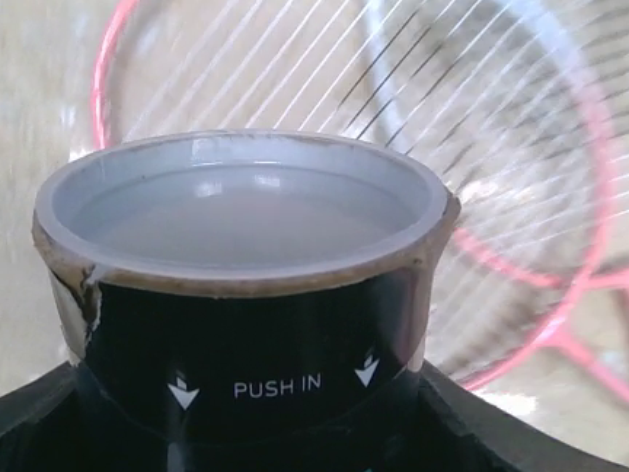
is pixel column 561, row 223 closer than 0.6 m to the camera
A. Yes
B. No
A
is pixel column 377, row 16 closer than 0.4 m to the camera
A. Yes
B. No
A
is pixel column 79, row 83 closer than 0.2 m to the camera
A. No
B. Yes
A
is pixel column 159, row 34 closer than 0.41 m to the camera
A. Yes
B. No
A
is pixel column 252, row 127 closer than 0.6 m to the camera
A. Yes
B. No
A
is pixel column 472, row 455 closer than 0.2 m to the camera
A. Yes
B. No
A
